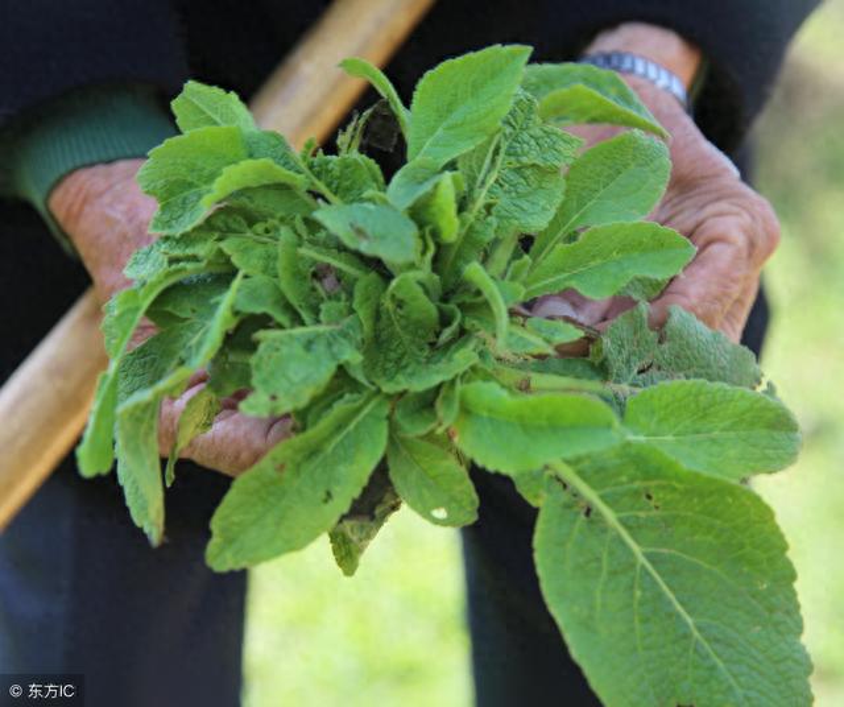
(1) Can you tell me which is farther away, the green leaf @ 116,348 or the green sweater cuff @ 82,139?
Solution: The green sweater cuff
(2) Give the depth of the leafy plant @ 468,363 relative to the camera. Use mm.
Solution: 735 millimetres
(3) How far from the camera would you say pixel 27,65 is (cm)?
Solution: 96.6 centimetres
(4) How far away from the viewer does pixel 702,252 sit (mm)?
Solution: 930 millimetres
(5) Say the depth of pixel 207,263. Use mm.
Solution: 764 millimetres
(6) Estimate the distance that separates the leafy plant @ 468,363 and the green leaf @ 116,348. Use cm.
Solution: 15.0 centimetres
